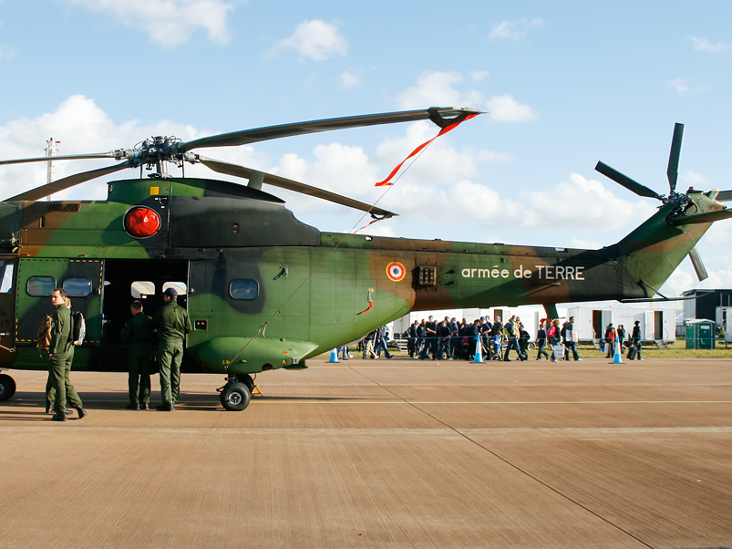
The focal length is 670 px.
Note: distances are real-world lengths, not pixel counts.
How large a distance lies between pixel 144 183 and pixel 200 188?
896 mm

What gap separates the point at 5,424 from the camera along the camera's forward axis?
8666 millimetres

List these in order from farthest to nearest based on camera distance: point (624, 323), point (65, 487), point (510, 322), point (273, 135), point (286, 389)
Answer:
point (624, 323) > point (510, 322) > point (286, 389) > point (273, 135) > point (65, 487)

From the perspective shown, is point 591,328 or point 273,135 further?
point 591,328

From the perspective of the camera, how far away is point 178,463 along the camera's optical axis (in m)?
6.62

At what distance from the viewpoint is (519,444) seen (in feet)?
26.5

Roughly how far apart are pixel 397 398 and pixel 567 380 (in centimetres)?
619

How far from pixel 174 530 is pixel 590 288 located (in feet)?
33.0

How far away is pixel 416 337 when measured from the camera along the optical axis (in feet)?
94.5

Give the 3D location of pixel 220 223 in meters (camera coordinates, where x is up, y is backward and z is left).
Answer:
(0.83, -10.90, 2.41)

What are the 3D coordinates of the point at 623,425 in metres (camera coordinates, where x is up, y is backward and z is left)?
(-2.17, -9.71, -3.68)

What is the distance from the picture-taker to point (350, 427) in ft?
29.8

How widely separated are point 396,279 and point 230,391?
352 cm

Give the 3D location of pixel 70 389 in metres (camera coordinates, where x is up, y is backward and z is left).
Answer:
(-1.61, -9.10, 4.11)

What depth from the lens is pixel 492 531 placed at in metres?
4.81

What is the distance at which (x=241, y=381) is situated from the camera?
1112cm

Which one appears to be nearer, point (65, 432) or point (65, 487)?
point (65, 487)

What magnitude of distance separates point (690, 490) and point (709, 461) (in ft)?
4.63

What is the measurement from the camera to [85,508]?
199 inches

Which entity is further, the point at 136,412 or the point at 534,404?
the point at 534,404

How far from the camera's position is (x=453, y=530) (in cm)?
481

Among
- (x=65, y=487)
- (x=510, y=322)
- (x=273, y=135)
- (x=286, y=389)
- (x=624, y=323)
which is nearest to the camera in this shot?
(x=65, y=487)

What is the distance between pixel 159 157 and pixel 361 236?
368 centimetres
